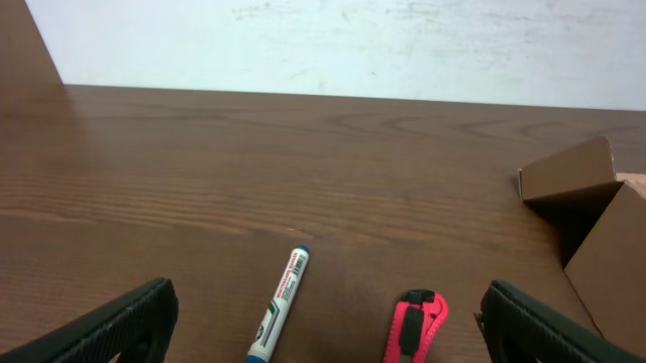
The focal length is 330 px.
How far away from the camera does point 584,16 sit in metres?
0.477

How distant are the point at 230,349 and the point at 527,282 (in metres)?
0.245

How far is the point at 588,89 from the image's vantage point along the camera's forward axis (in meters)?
0.536

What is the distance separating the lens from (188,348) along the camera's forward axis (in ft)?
0.751

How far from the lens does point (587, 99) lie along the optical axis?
547 millimetres

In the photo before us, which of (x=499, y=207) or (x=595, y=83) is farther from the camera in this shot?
(x=595, y=83)

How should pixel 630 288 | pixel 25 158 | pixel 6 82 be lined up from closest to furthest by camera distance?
pixel 630 288 < pixel 25 158 < pixel 6 82

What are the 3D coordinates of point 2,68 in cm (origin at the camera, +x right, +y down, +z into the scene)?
(-52.2, -18.4, 52.6)

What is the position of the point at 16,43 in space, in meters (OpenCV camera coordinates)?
(-0.515, -0.230, 0.543)

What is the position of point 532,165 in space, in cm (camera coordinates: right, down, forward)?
(22.0, -1.7, 34.7)

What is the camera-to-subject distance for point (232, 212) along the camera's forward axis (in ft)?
1.123

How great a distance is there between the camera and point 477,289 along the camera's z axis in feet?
0.887

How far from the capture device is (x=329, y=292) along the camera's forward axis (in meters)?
0.266

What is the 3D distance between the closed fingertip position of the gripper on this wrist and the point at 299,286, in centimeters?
18.5

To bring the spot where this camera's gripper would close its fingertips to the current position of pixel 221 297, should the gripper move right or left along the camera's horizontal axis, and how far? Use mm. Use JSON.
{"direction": "left", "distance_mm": 82}

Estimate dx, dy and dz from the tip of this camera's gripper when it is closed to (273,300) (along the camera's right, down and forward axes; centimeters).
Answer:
(-3.8, 5.5, 14.8)

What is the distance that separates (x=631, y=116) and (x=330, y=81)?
50.9 cm

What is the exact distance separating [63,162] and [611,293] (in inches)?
22.65

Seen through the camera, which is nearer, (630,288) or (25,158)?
(630,288)

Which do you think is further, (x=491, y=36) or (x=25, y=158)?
(x=491, y=36)

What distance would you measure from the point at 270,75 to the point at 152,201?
0.317 metres

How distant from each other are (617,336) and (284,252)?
25.2cm

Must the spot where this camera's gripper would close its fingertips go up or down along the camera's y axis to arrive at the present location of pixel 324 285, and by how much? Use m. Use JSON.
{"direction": "down", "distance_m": 0.053}

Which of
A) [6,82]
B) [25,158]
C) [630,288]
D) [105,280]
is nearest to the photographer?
[630,288]

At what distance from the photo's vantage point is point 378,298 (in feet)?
0.862

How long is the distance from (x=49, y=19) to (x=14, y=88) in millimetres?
131

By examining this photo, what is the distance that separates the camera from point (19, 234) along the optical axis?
31.3cm
